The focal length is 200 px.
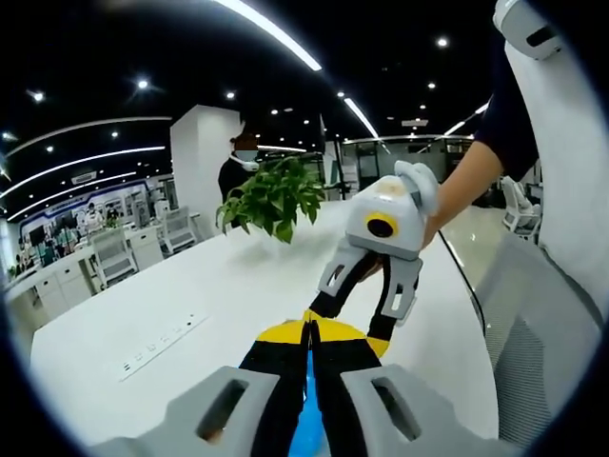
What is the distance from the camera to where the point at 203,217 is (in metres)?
2.902

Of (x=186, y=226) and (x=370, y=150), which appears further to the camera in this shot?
(x=370, y=150)

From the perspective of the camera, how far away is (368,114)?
448.9 cm

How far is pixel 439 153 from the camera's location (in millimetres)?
4512

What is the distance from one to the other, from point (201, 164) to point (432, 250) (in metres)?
3.155

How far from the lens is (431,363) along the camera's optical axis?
20.7cm

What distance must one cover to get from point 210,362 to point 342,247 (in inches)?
11.74

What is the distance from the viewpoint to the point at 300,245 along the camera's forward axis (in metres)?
0.807

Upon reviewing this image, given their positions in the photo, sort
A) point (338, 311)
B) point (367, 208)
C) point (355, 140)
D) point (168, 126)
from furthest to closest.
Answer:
1. point (355, 140)
2. point (168, 126)
3. point (338, 311)
4. point (367, 208)

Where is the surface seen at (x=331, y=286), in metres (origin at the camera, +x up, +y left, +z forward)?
(-0.054, -0.022, 0.187)

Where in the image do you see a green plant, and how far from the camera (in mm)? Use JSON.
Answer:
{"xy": [272, 200], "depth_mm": 593}

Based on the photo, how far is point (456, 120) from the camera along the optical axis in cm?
396.0

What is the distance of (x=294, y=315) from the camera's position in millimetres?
387

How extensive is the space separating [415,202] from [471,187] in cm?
14.4

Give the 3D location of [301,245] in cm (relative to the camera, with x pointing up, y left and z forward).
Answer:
(-6.3, 3.1, 80.4)

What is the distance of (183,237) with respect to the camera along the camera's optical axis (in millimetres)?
2375

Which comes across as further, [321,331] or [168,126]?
[168,126]

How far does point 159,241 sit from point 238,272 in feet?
7.717
